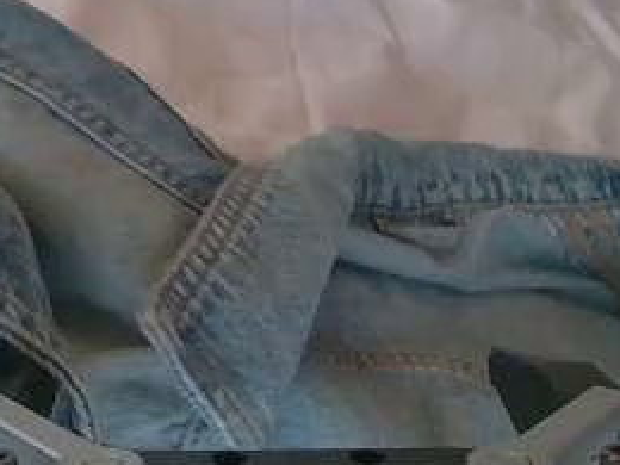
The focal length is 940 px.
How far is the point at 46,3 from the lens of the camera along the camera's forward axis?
478 mm

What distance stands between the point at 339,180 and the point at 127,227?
0.331ft

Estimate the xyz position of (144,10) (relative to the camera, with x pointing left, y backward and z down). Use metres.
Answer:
(0.093, -0.512, -0.124)

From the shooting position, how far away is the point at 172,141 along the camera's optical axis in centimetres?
34.0

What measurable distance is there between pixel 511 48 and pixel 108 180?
48.1 centimetres

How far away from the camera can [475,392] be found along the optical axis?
1.223ft

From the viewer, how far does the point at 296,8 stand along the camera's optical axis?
606 mm

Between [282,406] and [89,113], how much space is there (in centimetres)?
11.8

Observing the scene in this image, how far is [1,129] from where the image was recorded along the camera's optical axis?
29.6cm

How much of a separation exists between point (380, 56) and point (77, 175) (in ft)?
1.15

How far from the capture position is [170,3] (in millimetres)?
532

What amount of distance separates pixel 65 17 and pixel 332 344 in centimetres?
23.4

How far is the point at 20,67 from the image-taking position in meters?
0.30

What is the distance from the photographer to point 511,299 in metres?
0.46

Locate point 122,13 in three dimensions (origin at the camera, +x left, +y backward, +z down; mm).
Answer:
(103, -500, -120)

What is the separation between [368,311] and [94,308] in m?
0.13

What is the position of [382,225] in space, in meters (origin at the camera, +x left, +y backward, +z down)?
(-0.032, -0.435, -0.004)

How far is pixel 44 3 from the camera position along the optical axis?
0.48 m
